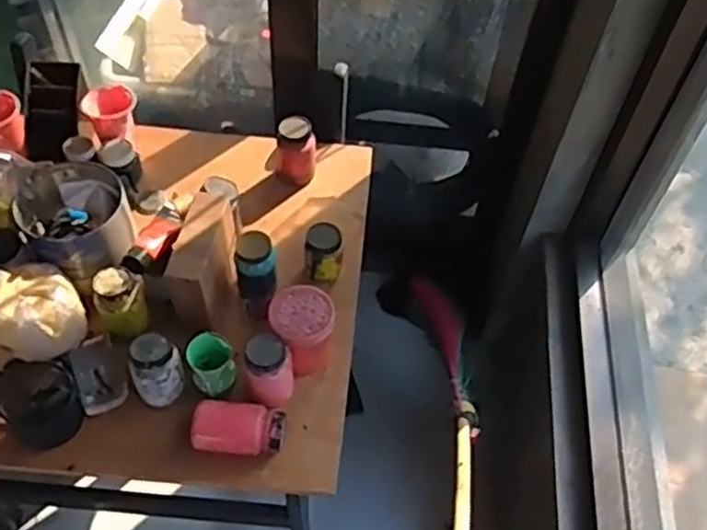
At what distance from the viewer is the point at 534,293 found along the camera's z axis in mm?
1383

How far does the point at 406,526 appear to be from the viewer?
4.637 feet

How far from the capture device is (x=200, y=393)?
1.01 m

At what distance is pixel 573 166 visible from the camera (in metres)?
1.23

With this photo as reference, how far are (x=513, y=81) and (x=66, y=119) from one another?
0.88 meters

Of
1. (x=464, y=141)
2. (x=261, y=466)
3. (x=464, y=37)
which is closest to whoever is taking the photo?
(x=261, y=466)

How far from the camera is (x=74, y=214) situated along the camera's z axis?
101.6cm

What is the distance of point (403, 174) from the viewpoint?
2080mm

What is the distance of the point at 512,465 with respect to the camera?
1362mm

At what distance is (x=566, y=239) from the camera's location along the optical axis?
1.33 meters

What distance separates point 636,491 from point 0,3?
61.75 inches

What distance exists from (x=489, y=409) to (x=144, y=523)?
737mm

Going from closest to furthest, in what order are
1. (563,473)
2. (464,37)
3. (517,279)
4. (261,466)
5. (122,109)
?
(261,466) → (563,473) → (122,109) → (464,37) → (517,279)

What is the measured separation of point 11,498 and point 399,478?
0.76 m

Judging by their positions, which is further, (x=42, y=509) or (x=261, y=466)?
(x=42, y=509)

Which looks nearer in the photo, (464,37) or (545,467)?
(545,467)

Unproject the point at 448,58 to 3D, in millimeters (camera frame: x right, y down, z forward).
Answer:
(187, -405, 1411)

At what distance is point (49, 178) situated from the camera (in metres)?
1.09

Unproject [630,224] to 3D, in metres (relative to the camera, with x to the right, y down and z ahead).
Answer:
(0.457, -0.066, 1.185)

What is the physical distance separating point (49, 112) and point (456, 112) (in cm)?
88.2

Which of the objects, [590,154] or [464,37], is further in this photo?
[464,37]

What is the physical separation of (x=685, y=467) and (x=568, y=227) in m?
0.62

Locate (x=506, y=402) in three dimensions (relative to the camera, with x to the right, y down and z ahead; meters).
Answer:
(0.310, 0.278, 1.458)
